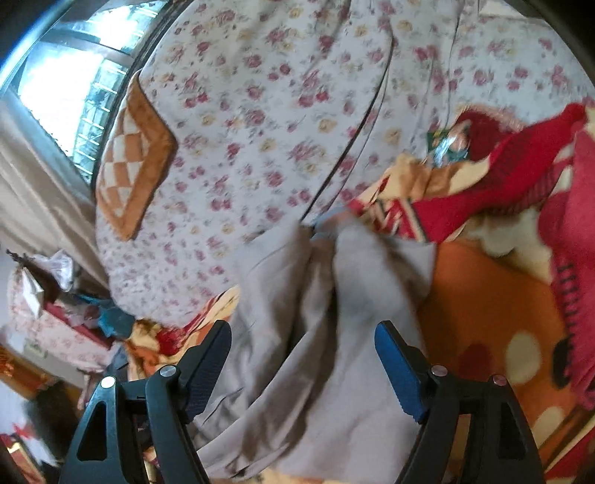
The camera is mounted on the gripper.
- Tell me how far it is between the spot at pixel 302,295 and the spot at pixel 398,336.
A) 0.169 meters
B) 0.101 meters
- B
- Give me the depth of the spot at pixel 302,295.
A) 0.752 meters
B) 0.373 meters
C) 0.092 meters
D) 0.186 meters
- D
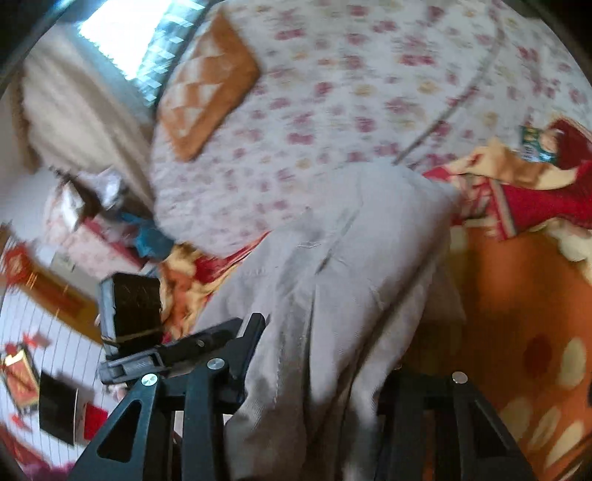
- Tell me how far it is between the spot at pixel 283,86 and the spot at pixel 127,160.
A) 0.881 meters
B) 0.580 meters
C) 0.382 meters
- A
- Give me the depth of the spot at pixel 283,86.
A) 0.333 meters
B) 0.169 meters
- A
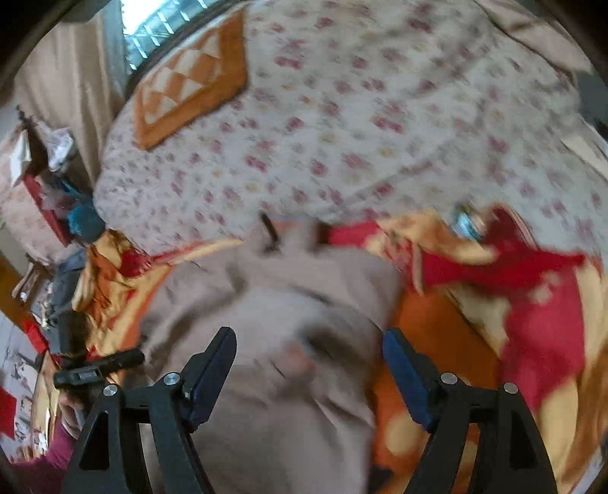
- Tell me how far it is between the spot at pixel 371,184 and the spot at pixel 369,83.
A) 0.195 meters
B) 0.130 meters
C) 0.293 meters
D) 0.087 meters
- A
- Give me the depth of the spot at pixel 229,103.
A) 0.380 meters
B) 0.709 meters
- A
